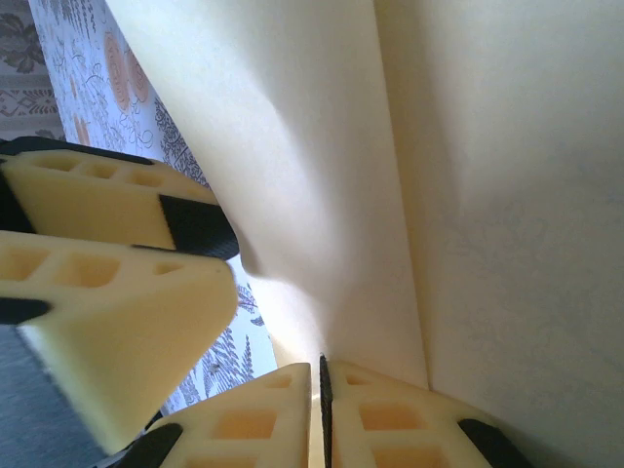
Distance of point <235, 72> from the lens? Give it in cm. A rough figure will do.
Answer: approx. 8 cm
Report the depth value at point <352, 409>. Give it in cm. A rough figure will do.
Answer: approx. 7 cm
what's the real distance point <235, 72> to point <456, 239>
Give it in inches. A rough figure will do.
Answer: approx. 2 in
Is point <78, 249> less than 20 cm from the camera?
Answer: yes
